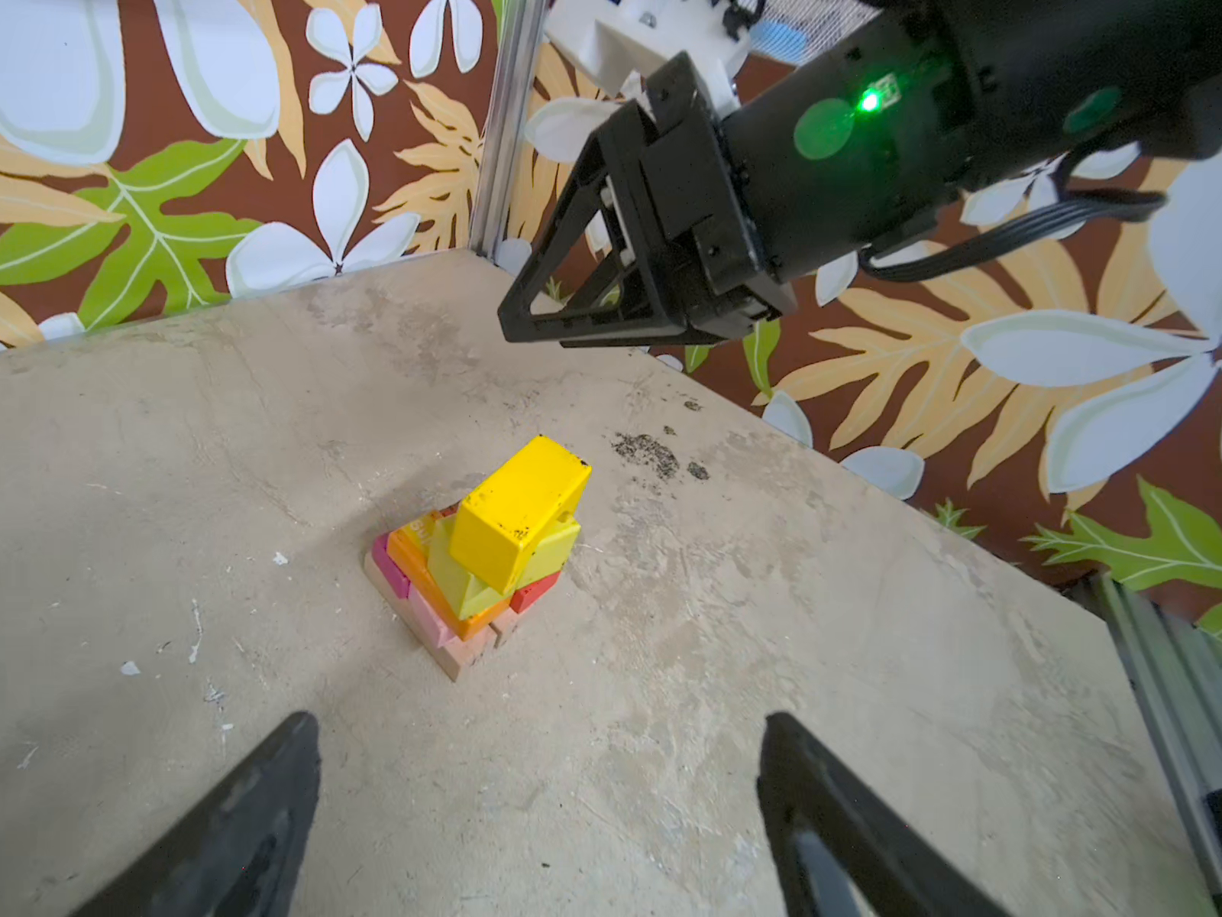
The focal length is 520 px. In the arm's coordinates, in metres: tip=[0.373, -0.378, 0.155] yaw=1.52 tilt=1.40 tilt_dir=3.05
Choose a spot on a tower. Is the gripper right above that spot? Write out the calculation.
Tower: at (444, 627)
Spot straight below the gripper: below the image
Gap right in the image ≈ -0.016 m
Gap up in the image ≈ 0.096 m
Image right, in the arm's axes = (cos(yaw), sin(yaw)) = (cos(1.52), sin(1.52)) = (0.051, 0.999)
Image up, in the arm's axes = (-sin(yaw), cos(yaw)) = (-0.999, 0.051)
Move = gap right × image right + gap up × image up = -0.016 × (0.051, 0.999) + 0.096 × (-0.999, 0.051) = (-0.097, -0.011) m
Goal = tip + move = (0.373, -0.378) + (-0.097, -0.011) = (0.276, -0.389) m
Length of the move = √((-0.097)² + (-0.011)²) = 0.098 m
Lined up (within 0.02 m)? 0.098 ≥ 0.02, so no
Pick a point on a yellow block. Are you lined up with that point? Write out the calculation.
Yellow block: at (521, 509)
Spot straight below the gripper: below the image
Gap right in the image ≈ 0.003 m
Gap up in the image ≈ 0.096 m
Image right, in the arm's axes = (cos(yaw), sin(yaw)) = (cos(1.52), sin(1.52)) = (0.051, 0.999)
Image up, in the arm's axes = (-sin(yaw), cos(yaw)) = (-0.999, 0.051)
Move = gap right × image right + gap up × image up = 0.003 × (0.051, 0.999) + 0.096 × (-0.999, 0.051) = (-0.096, 0.008) m
Goal = tip + move = (0.373, -0.378) + (-0.096, 0.008) = (0.277, -0.370) m
Length of the move = √((-0.096)² + 0.008²) = 0.096 m
Lined up (within 0.02 m)? 0.096 ≥ 0.02, so no
